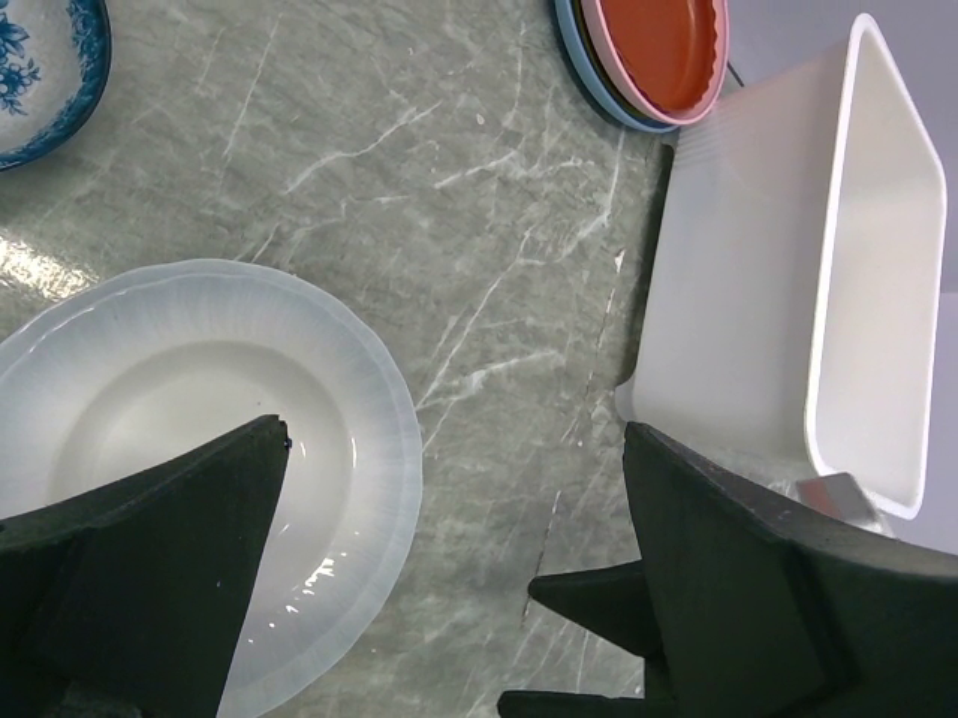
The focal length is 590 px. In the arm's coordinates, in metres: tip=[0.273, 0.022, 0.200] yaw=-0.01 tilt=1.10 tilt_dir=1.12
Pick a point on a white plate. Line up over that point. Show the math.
White plate: at (165, 358)
Spot straight below the gripper: (221, 411)
Error right in the image ≈ -0.034 m
Error up in the image ≈ 0.025 m
Image right, in the arm's axes = (cos(yaw), sin(yaw)) = (cos(-0.01), sin(-0.01)) = (1.000, -0.010)
Image up, in the arm's axes = (-sin(yaw), cos(yaw)) = (0.010, 1.000)
Move = error right × image right + error up × image up = -0.034 × (1.000, -0.010) + 0.025 × (0.010, 1.000) = (-0.034, 0.025) m
Goal = tip + move = (0.273, 0.022) + (-0.034, 0.025) = (0.239, 0.047) m
Length of the move = √((-0.034)² + 0.025²) = 0.042 m
Lined up to begin with (within 0.02 m)? 0.042 ≥ 0.02, so no
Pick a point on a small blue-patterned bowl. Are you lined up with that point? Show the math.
Small blue-patterned bowl: at (54, 41)
Spot straight below the gripper: (221, 411)
Error right in the image ≈ -0.078 m
Error up in the image ≈ 0.147 m
Image right, in the arm's axes = (cos(yaw), sin(yaw)) = (cos(-0.01), sin(-0.01)) = (1.000, -0.010)
Image up, in the arm's axes = (-sin(yaw), cos(yaw)) = (0.010, 1.000)
Move = error right × image right + error up × image up = -0.078 × (1.000, -0.010) + 0.147 × (0.010, 1.000) = (-0.077, 0.148) m
Goal = tip + move = (0.273, 0.022) + (-0.077, 0.148) = (0.196, 0.170) m
Length of the move = √((-0.077)² + 0.148²) = 0.167 m
Lined up (within 0.02 m)? 0.167 ≥ 0.02, so no
